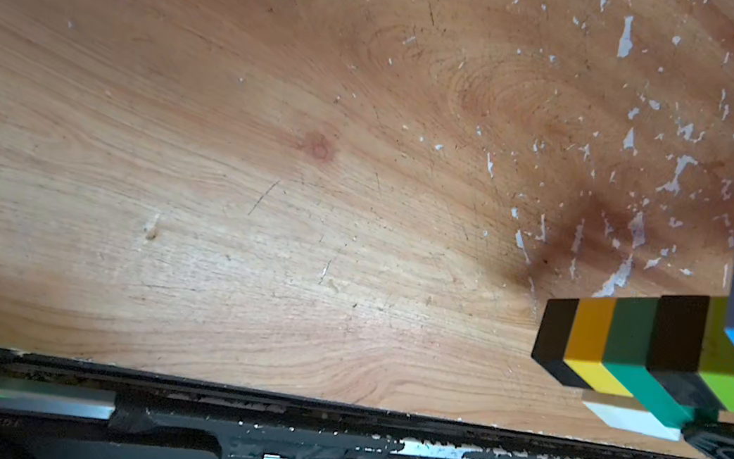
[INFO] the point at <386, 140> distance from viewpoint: 22 centimeters
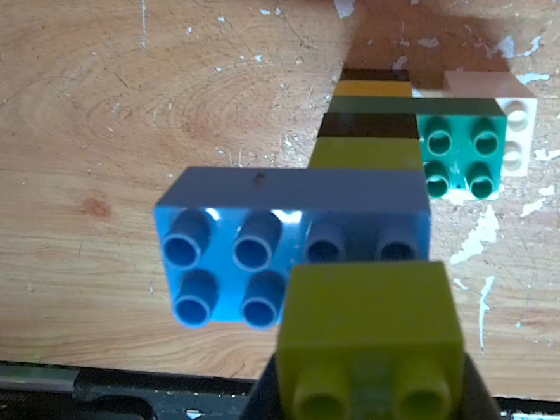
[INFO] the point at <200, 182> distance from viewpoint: 11 centimeters
